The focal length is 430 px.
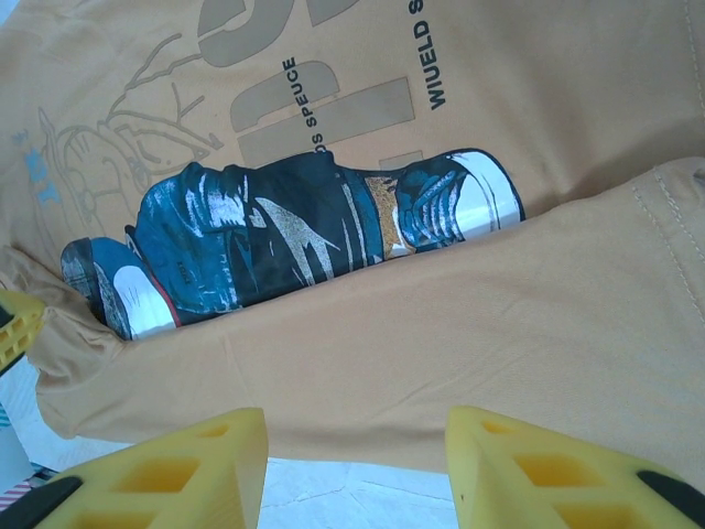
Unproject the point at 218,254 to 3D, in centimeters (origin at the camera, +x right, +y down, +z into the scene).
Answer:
(-7.7, -0.7, 26.0)

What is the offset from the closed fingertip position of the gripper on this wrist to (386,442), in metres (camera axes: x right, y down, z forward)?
(0.020, 0.063, 0.148)

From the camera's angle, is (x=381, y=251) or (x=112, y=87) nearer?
(x=381, y=251)

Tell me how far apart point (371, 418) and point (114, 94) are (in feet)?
0.811

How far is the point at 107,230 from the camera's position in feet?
1.033

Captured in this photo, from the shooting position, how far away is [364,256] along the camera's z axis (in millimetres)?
209

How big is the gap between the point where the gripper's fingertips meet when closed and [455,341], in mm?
116

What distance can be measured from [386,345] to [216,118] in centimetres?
14.8

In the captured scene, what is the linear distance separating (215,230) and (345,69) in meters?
0.123

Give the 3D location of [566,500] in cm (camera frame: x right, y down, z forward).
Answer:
(2.9, 3.1, 5.7)

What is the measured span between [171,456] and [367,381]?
171mm

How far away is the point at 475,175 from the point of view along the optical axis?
0.554 feet

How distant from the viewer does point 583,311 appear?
0.165 meters

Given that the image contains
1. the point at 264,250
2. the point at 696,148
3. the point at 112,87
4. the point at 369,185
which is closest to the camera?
the point at 696,148

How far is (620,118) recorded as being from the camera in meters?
0.140

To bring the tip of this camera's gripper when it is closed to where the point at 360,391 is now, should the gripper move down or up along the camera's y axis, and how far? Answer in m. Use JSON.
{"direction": "down", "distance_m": 0.034}

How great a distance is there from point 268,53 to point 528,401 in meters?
0.196

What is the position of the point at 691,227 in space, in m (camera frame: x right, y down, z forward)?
(0.112, -0.013, 0.140)

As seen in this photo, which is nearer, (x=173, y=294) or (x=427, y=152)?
(x=427, y=152)

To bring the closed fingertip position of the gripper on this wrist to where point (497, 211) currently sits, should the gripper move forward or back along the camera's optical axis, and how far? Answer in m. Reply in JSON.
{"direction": "forward", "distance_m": 0.077}

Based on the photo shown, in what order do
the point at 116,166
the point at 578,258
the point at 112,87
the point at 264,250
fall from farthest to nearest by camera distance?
the point at 116,166 > the point at 112,87 > the point at 264,250 > the point at 578,258

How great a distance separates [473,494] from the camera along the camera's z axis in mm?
74

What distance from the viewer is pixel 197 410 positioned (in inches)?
13.09

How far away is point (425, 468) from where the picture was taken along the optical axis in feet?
0.761

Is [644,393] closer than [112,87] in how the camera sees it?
Yes

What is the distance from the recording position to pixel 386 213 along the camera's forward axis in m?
0.195

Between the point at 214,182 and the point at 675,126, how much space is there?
0.208 m
